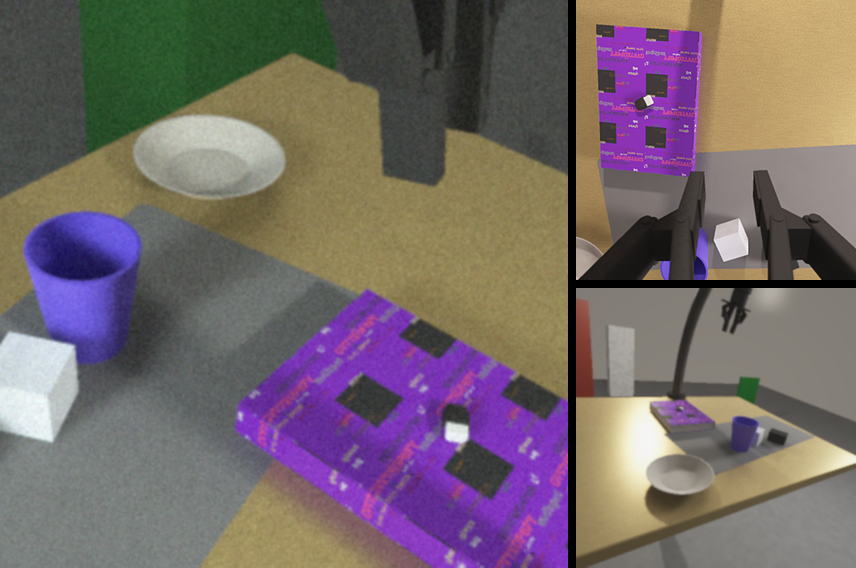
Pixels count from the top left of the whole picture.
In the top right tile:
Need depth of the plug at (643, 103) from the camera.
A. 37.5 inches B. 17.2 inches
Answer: B
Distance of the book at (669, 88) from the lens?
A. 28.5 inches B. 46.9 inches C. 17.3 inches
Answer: C
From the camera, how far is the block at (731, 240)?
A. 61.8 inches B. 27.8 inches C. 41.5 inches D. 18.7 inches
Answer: D
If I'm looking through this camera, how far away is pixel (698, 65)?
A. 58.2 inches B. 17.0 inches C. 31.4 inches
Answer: B
